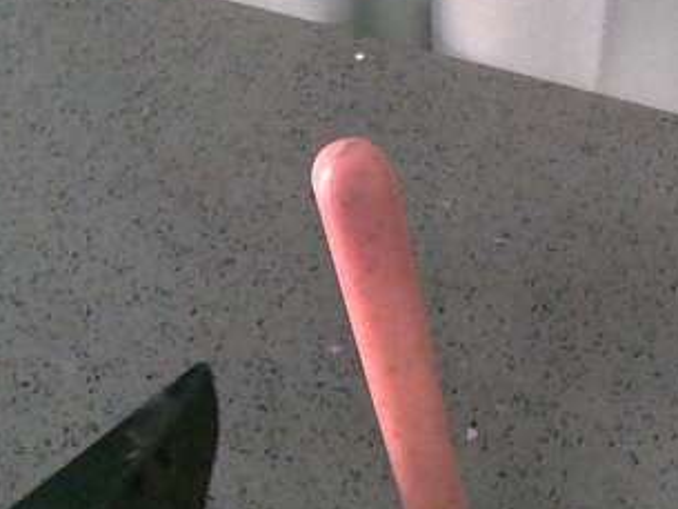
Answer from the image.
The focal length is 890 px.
1. Of the spot at pixel (221, 194) and the spot at pixel (354, 292), which is a longer way from the camera? Reply in plain English.
Looks like the spot at pixel (221, 194).
2. Which one is closer up, the spot at pixel (163, 67) or the spot at pixel (361, 441)? Reply in plain English.
It's the spot at pixel (361, 441).
3. Please report the distance between the lens and the spot at pixel (590, 456). Reply in plain English.
Around 273 millimetres.
4. I'd like the distance from the camera to the spot at pixel (150, 72). Reply in plain English.
I'd estimate 383 millimetres.
5. Give the depth of the spot at pixel (536, 12) relative to the camera. Reply in plain English.
Its depth is about 333 millimetres.
6. Measure the straight-line distance from the spot at pixel (536, 12) to the spot at pixel (590, 456). Reply in plain English.
About 169 millimetres.
